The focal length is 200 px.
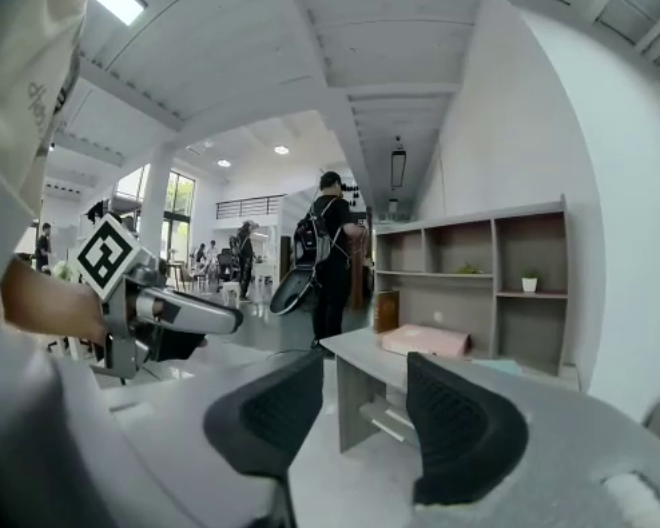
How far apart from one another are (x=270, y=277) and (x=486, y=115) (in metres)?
4.055

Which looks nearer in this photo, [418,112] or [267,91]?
[267,91]

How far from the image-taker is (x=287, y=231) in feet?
12.581

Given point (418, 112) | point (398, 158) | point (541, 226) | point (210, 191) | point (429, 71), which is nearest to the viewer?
point (541, 226)

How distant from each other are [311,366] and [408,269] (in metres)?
1.043

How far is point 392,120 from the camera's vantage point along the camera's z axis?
2053 millimetres

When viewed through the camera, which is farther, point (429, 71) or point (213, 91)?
point (213, 91)

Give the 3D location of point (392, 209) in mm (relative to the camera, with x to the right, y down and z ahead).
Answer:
(1490, -1340, 4610)

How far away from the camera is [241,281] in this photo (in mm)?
3699

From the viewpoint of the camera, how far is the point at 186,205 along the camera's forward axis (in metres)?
6.664

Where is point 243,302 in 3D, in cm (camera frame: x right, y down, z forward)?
(-163.2, 73.0, 373.1)

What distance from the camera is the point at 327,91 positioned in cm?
150.3

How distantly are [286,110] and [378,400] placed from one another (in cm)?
251.9

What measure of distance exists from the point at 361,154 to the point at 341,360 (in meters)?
2.774

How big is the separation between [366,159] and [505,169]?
255.6 cm

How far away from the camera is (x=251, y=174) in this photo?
20.630ft

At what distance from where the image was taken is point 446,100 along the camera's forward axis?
5.084 feet

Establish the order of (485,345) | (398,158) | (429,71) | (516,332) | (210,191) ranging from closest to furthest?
1. (516,332)
2. (485,345)
3. (429,71)
4. (398,158)
5. (210,191)

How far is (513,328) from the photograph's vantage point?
58.3cm

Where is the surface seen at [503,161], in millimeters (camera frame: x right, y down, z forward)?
(953, -581, 792)

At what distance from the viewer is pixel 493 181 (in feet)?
3.055

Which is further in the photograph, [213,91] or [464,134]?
[213,91]

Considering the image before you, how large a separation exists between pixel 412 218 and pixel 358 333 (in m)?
4.396
